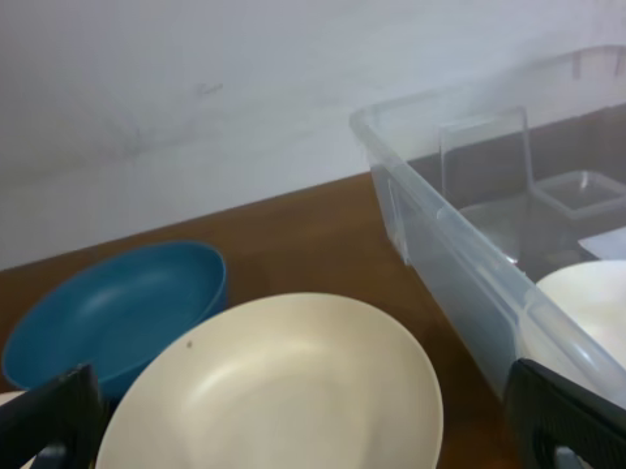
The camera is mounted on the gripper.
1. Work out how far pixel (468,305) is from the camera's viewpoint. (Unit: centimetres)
27.1 centimeters
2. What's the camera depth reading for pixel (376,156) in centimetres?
33.3 centimeters
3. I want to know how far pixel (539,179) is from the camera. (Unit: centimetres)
47.7 centimeters
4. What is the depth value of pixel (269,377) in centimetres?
32.5 centimeters
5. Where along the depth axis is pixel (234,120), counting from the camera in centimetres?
57.2 centimeters
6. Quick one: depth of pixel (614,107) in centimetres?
42.8 centimeters
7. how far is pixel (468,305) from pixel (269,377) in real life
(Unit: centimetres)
15.7 centimeters
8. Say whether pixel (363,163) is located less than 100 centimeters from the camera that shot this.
Yes
